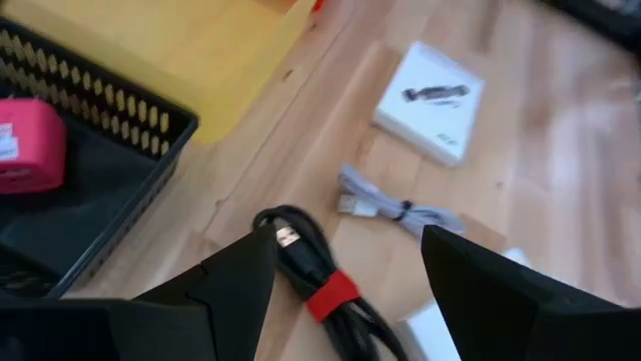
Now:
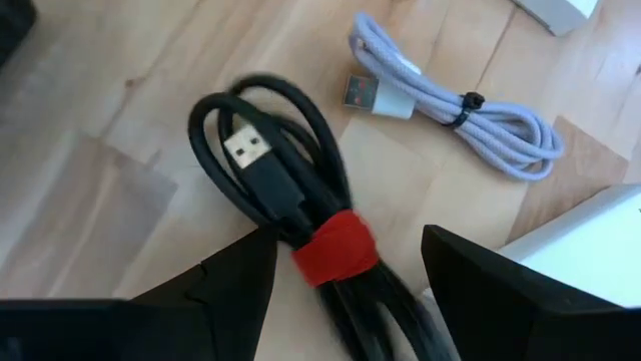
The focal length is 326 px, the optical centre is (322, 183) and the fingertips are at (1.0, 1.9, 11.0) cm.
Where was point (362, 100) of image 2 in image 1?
[347, 208]
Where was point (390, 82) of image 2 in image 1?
[363, 197]
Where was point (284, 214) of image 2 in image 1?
[311, 270]
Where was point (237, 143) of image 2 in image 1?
[282, 233]
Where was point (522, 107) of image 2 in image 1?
[438, 208]
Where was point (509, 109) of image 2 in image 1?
[430, 209]
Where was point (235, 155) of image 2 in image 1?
[281, 240]
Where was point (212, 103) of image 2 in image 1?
[266, 214]
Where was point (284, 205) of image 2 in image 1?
[310, 265]
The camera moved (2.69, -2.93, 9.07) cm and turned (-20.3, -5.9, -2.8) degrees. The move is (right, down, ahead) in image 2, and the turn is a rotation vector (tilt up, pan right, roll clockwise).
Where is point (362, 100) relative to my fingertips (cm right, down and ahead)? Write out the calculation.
Match in image 1: (347, 208)
Lens distortion: small
Without the rotation = (347, 208) rotated by (20.3, 5.9, 2.8) degrees = (385, 92)
Parallax in x = 385 - 362 = 23 px
Pixels from centre = 385 - 322 = 63 px
Depth = (focal length * move right - pixels from centre * move ahead) / parallax = (326 * 2.69 - 63 * 9.07) / 23 = (876.94 - 571.41) / 23 = 305.53 / 23 = 13.3 cm
Right of the camera = (x - centre x) * depth / focal length = (362 - 322) * 13.3 / 326 = 1.6 cm
Down from the camera = (y - centre y) * depth / focal length = (100 - 183) * 13.3 / 326 = -3.4 cm
From the fingertips = (right, down, depth) - fingertips = (1.6, -3.4, 13.3) - (1.0, 1.9, 11.0) = (0.6, -5.3, 2.3) cm
Would the fingertips close on that exact spot? no
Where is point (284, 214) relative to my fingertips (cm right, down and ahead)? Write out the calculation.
Match in image 1: (311, 270)
Lens distortion: small
Without the rotation = (311, 270) rotated by (20.3, 5.9, 2.8) degrees = (343, 153)
Parallax in y = 153 - 214 = -61 px
Pixels from centre = 153 - 183 = -30 px
Depth = (focal length * move down - pixels from centre * move ahead) / parallax = (326 * (-2.93) - (-30) * 9.07) / (-61) = (-955.18 - (-272.1)) / (-61) = -683.08 / (-61) = 11.2 cm
Right of the camera = (x - centre x) * depth / focal length = (284 - 322) * 11.2 / 326 = -1.3 cm
Down from the camera = (y - centre y) * depth / focal length = (214 - 183) * 11.2 / 326 = 1.1 cm
From the fingertips = (right, down, depth) - fingertips = (-1.3, 1.1, 11.2) - (1.0, 1.9, 11.0) = (-2.3, -0.8, 0.2) cm
Would the fingertips close on that exact spot? maybe
